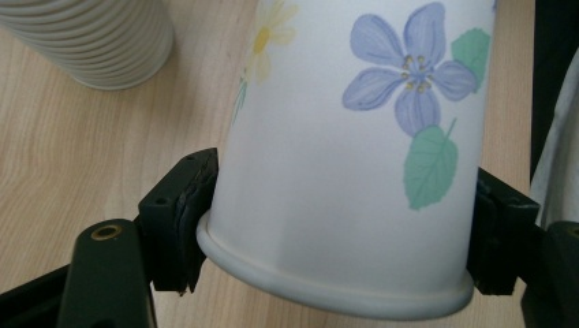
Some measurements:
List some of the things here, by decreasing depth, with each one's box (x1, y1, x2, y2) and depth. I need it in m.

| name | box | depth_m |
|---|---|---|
| grey fabric | [531, 49, 579, 228] | 0.189 |
| white ribbed cup | [0, 0, 173, 90] | 0.141 |

